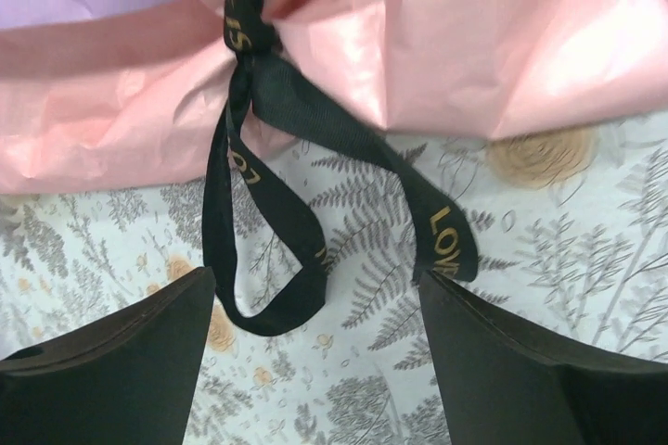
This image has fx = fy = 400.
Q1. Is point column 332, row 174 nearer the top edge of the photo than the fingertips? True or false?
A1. True.

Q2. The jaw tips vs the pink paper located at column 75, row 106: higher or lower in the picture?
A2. The jaw tips are lower in the picture.

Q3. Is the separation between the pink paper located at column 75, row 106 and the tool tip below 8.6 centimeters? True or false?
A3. false

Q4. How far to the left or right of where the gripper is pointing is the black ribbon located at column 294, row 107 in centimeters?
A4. Something like 0.9 centimeters left.

